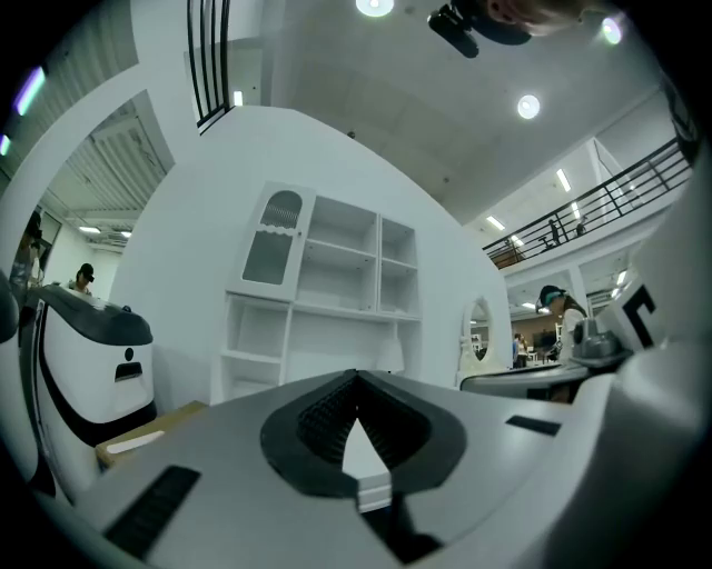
Q: Estimate how far from the lens the spot at pixel 467,359 is. Give it in mm.
A: About 1212mm.
Q: What distance separates the spot at pixel 279,236 from the camera, in mm?
A: Its depth is about 731mm.
Q: I want to know how far the spot at pixel 323,187 is from the camera. Give it in mm.
A: Looks like 1231mm.
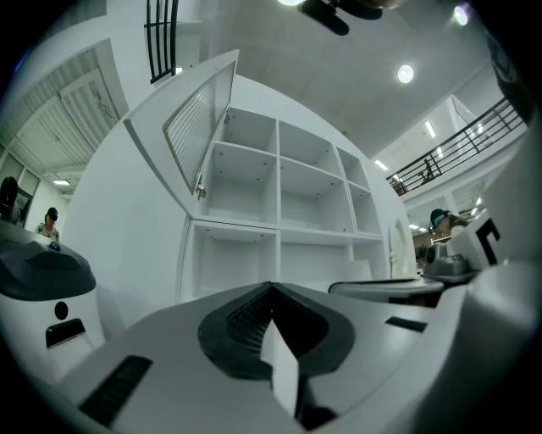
Q: Estimate how far from the lens the spot at pixel 298,164 is. Give it in mm.
A: About 547mm.
Q: What distance separates the spot at pixel 180,157 from the camera, in mm?
A: Its depth is about 203mm.
Q: I want to know how far the spot at pixel 288,273 is from the camera. Give it in mm.
A: Looks like 619mm.
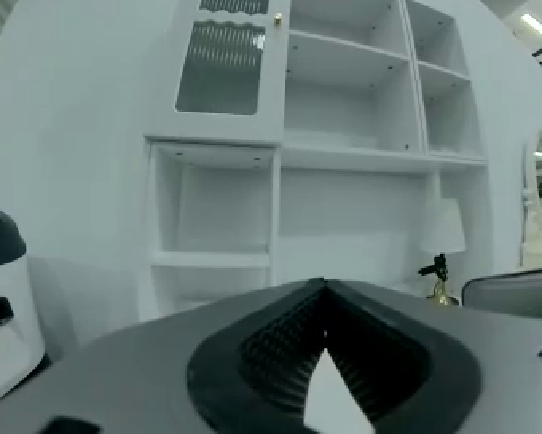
Q: Estimate how far from the lens the spot at pixel 289,149 is. Give it in mm.
A: About 518mm.
Q: What distance separates the spot at pixel 316,213 from the camera, in mm?
A: Its depth is about 765mm.
Q: I want to know how far the spot at pixel 155,104 is from the camera. Give it in mm.
A: Looks like 467mm.
